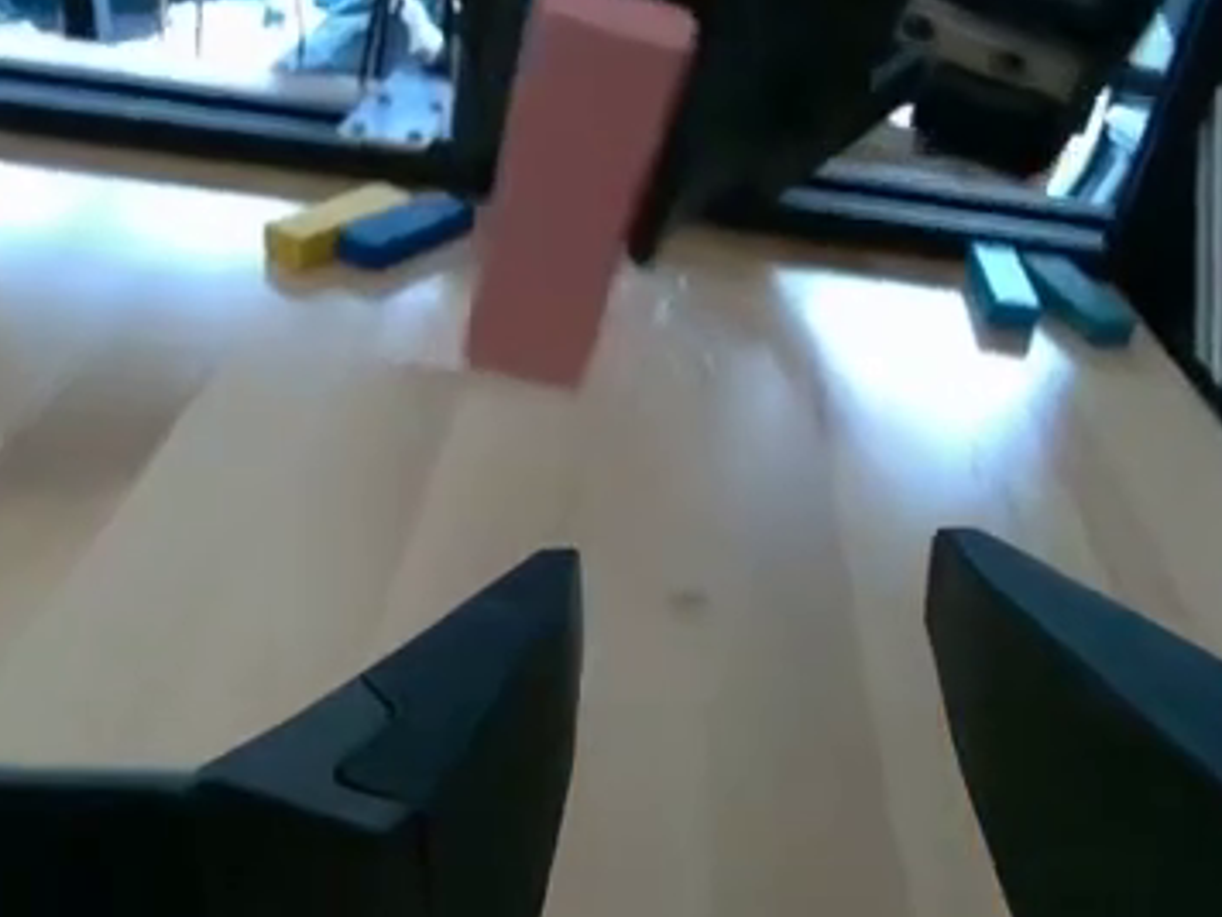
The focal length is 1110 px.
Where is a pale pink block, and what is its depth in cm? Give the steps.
Pixel: (612, 39)
Opposite edges: (500, 163), (635, 202)
Size in pixels = √((635 − 500)² + (202 − 163)²) = 141 px
Actual size ≈ 2.3 cm
Depth = focal length × actual size ÷ size in pixels = 1110 × 2.3 ÷ 141 = 18.1 cm
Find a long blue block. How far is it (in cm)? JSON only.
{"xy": [1000, 286], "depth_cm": 55.0}
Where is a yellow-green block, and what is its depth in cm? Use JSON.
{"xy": [307, 231], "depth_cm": 50.6}
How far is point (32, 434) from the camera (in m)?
0.37
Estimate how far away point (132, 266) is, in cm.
48.5
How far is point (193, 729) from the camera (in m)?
0.28
